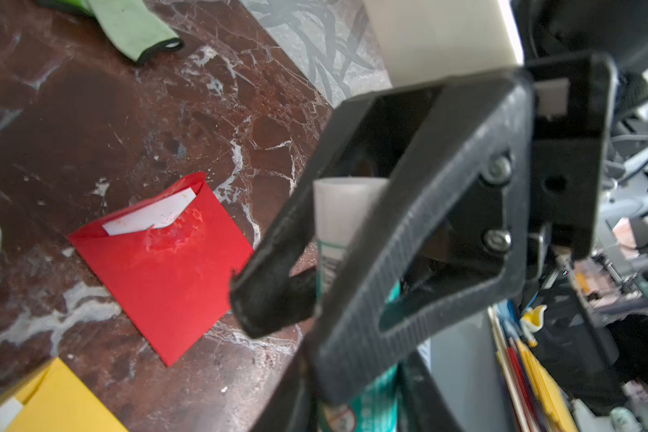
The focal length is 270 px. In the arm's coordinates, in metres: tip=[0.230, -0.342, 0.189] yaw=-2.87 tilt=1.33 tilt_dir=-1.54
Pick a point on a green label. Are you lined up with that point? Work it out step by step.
Green label: at (382, 401)
Spot straight below the gripper: (358, 346)
Offset right in the picture ~ -0.007 m (measured parallel to the ground, though from here the point appears right of the landing spot)
Offset up in the picture ~ -0.017 m
Picture right, in the arm's axes = (cos(yaw), sin(yaw)) = (cos(-2.87), sin(-2.87)) = (-0.963, -0.268)
Picture up, in the arm's axes = (-sin(yaw), cos(yaw)) = (0.268, -0.963)
Move = offset right * picture right + offset up * picture up = -0.007 * (-0.963, -0.268) + (-0.017) * (0.268, -0.963) = (0.002, 0.018) m
New position = tip + move = (0.230, -0.342) + (0.002, 0.018) = (0.232, -0.324) m
Distance to move = sqrt(0.002**2 + 0.018**2) = 0.018 m
Lined up (within 0.02 m)? 0.018 < 0.02, so yes
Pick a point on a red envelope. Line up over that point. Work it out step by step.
Red envelope: at (163, 271)
Spot straight below the gripper: (358, 346)
Offset right in the picture ~ -0.047 m
Offset up in the picture ~ 0.078 m
Picture right, in the arm's axes = (cos(yaw), sin(yaw)) = (cos(-2.87), sin(-2.87)) = (-0.963, -0.268)
Picture up, in the arm's axes = (-sin(yaw), cos(yaw)) = (0.268, -0.963)
Move = offset right * picture right + offset up * picture up = -0.047 * (-0.963, -0.268) + 0.078 * (0.268, -0.963) = (0.066, -0.063) m
New position = tip + move = (0.230, -0.342) + (0.066, -0.063) = (0.296, -0.405) m
Distance to move = sqrt(0.066**2 + (-0.063)**2) = 0.091 m
Lined up before moving (within 0.02 m)? 0.091 >= 0.02, so no
